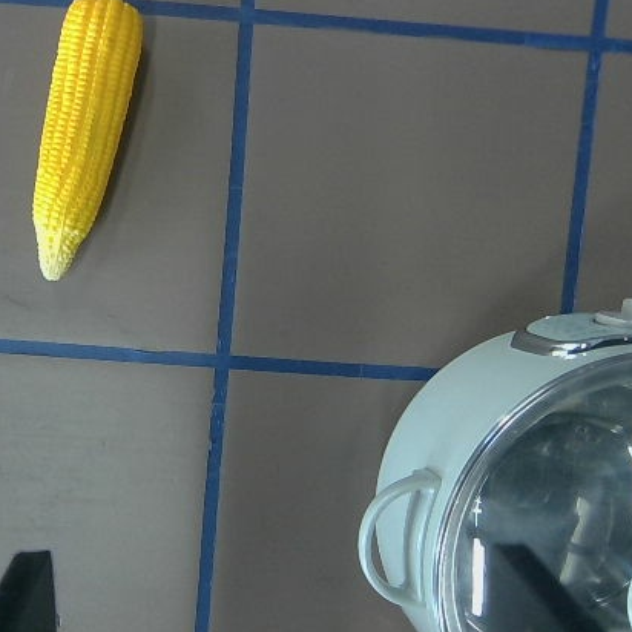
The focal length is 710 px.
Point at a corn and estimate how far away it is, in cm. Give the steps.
Pixel: (89, 123)
Edges: (42, 130), (120, 146)
Apparent size = √((120 - 42)² + (146 - 130)²) = 80 px
Real size ≈ 5.0 cm
Depth = focal length · real size / apparent size = 710 · 5.0 / 80 = 44.4 cm
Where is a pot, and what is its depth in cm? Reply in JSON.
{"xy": [427, 445], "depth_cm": 41.1}
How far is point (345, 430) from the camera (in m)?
0.501
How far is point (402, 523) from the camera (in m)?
0.398
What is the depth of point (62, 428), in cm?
49.7
